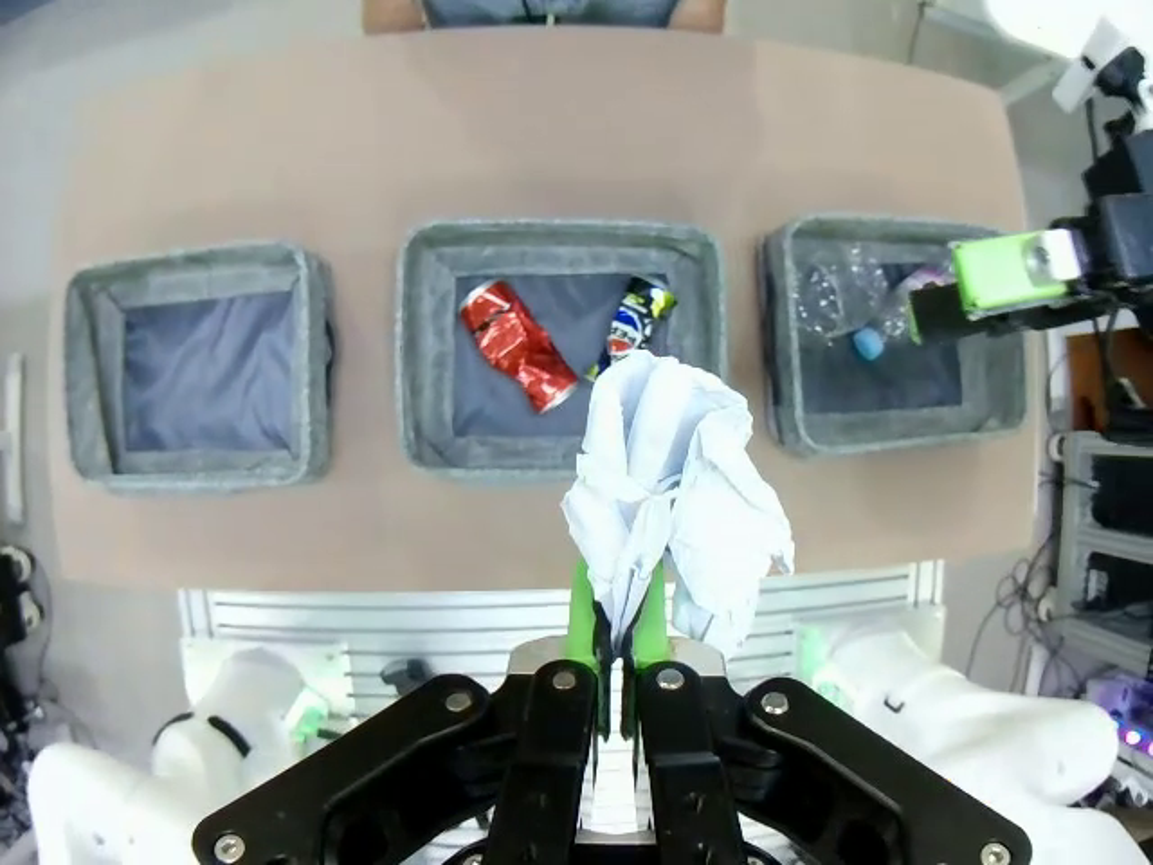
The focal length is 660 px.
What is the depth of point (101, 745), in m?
1.457
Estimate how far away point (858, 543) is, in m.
0.667
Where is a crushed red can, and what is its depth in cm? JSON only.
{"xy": [514, 343], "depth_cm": 58.4}
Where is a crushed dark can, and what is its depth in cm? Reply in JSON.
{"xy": [651, 301], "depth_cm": 58.5}
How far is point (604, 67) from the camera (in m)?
0.623
